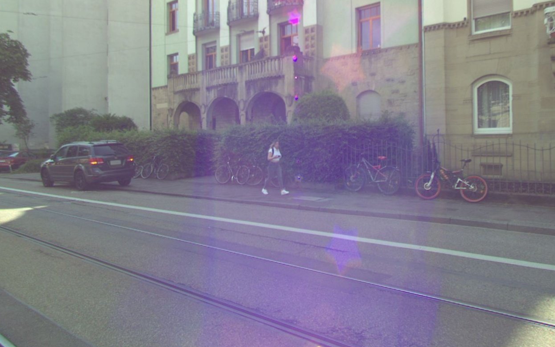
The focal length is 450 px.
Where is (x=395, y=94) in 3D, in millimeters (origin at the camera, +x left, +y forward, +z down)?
(-4870, 18074, -3183)

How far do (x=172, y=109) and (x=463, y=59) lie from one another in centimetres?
1601

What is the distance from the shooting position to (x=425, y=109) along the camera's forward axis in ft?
56.1

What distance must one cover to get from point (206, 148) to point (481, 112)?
451 inches

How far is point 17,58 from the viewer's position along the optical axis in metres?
35.7

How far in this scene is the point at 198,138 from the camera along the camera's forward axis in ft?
64.6

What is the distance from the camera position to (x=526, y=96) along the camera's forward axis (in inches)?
584

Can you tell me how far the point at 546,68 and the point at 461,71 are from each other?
2952mm

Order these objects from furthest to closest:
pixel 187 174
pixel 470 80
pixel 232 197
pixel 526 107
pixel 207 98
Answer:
1. pixel 207 98
2. pixel 187 174
3. pixel 470 80
4. pixel 526 107
5. pixel 232 197

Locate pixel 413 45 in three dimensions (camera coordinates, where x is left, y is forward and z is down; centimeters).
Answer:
(-549, 1737, -500)

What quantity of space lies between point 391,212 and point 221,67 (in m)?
17.6

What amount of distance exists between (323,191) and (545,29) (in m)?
9.01

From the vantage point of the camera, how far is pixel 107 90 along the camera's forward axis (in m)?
42.0

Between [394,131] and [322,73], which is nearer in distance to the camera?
[394,131]

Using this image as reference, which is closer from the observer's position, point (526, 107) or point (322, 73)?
point (526, 107)

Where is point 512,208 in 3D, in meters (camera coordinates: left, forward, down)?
(-4.90, 9.17, 0.70)

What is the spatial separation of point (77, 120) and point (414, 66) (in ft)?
99.0

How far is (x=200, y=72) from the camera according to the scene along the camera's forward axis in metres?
26.3

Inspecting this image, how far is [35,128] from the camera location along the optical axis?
5148cm

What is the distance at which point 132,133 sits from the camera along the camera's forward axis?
2132cm

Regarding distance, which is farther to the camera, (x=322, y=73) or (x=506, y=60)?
(x=322, y=73)

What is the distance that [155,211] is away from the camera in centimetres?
1072

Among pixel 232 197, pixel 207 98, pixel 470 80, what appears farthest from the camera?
pixel 207 98
